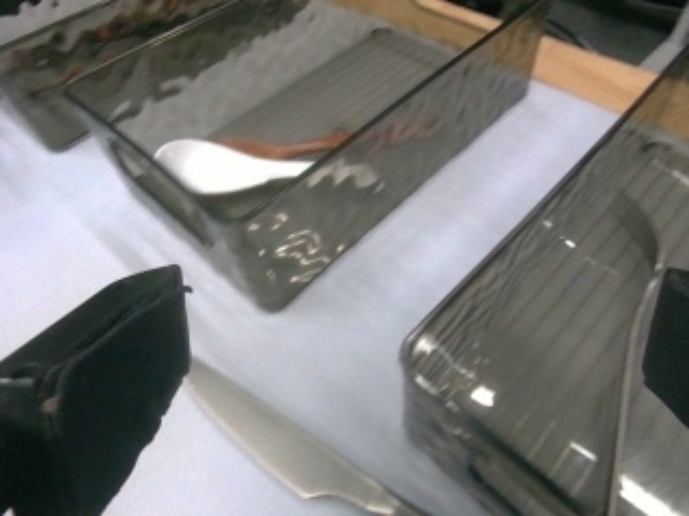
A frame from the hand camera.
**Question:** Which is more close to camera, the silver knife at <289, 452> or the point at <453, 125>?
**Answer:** the silver knife at <289, 452>

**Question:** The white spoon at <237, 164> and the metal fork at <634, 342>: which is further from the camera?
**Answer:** the white spoon

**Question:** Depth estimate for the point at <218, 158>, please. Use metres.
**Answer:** about 0.291 m

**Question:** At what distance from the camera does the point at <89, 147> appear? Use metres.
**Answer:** about 0.345 m

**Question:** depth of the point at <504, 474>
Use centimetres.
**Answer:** about 13.7 cm

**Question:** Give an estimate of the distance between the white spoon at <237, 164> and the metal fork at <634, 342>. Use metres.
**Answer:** about 0.238 m

